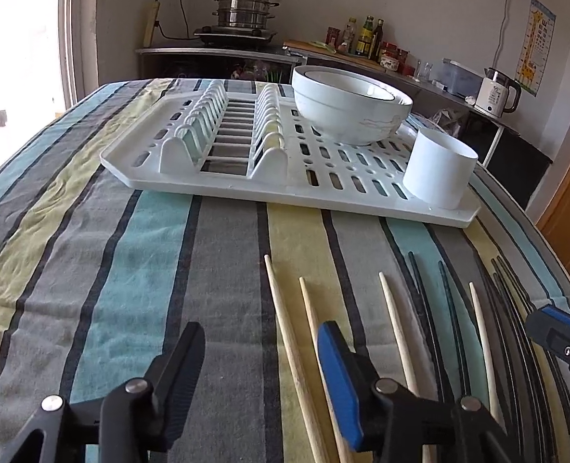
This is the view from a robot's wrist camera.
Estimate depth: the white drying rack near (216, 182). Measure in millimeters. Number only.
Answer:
223
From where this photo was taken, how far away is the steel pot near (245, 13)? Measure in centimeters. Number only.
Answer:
105.2
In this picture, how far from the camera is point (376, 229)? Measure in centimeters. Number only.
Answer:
23.4
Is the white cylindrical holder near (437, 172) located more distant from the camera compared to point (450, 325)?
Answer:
yep
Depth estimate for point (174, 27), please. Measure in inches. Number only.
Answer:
48.1
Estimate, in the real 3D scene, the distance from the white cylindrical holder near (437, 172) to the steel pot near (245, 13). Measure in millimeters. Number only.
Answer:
1259
